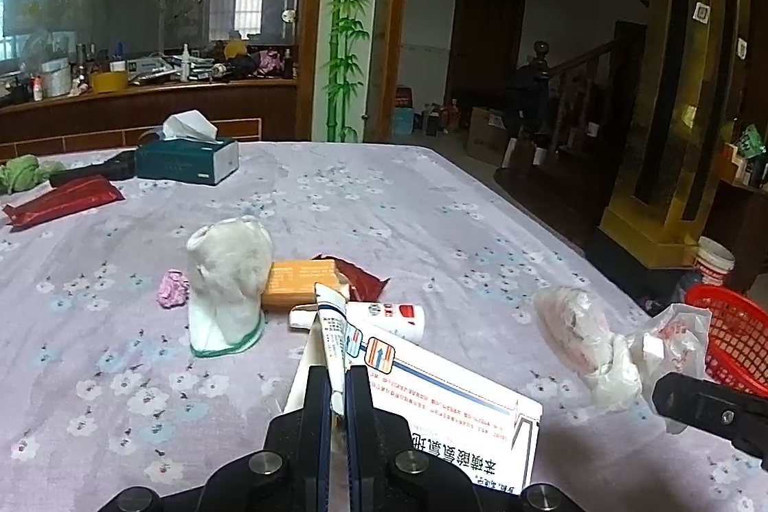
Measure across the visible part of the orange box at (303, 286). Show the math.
True span ≈ 3.2 cm
Edges: (301, 260), (305, 303)
Span in the image = √((305 - 301)² + (303 - 260)²) = 43 px
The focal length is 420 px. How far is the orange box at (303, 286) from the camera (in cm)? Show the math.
Distance from the camera = focal length · true span / span in the image = 420 · 3.2 / 43 = 31.3 cm
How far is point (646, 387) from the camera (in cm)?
14.1
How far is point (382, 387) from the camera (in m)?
0.141
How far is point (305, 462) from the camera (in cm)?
8.2
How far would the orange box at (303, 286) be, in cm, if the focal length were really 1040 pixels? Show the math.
Distance from the camera = focal length · true span / span in the image = 1040 · 3.2 / 43 = 77.4 cm
